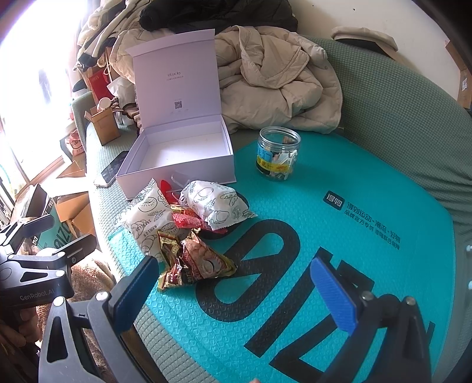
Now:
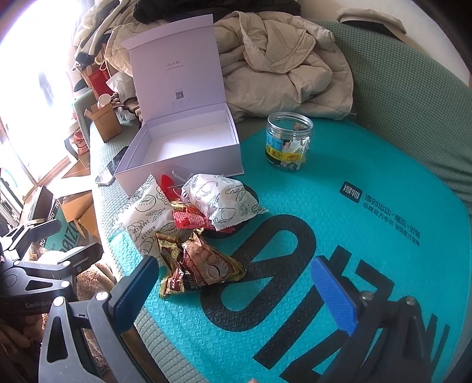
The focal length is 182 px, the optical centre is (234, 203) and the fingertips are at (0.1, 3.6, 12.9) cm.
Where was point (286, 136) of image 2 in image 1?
[275, 149]
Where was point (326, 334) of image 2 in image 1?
[311, 325]
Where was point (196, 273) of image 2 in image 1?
[194, 267]
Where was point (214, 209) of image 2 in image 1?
[210, 212]
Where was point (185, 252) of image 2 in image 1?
[185, 247]
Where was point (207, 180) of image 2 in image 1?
[203, 186]
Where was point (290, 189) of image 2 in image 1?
[277, 197]
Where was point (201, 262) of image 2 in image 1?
[198, 257]
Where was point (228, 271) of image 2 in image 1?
[221, 267]
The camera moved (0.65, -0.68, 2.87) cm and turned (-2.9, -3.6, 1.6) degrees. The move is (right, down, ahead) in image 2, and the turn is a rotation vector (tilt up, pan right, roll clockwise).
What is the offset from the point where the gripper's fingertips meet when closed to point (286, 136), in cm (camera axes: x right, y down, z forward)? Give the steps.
Same point in image 1: (275, 149)
Lens distortion: small
Without the rotation = (275, 149) rotated by (2.9, 3.6, -1.6) degrees = (286, 137)
Disparity in y = 137 - 136 = 1 px, too small to triangulate
Depth ≈ 25.0 cm
Right of the camera ≈ 7.7 cm
Down from the camera ≈ -10.1 cm
Offset = (right, down, depth) - fingertips = (7.7, -10.1, 25.0) - (0.1, 3.6, 12.9) = (7.6, -13.7, 12.1) cm
Is that point where the fingertips would close? no
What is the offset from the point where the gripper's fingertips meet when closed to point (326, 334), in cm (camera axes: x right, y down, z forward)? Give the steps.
Same point in image 1: (311, 325)
Lens distortion: too large to triangulate
Depth ≈ 14.1 cm
Right of the camera ≈ 10.1 cm
Down from the camera ≈ 14.3 cm
Offset = (right, down, depth) - fingertips = (10.1, 14.3, 14.1) - (0.1, 3.6, 12.9) = (10.0, 10.7, 1.2) cm
Is that point where the fingertips would close? no
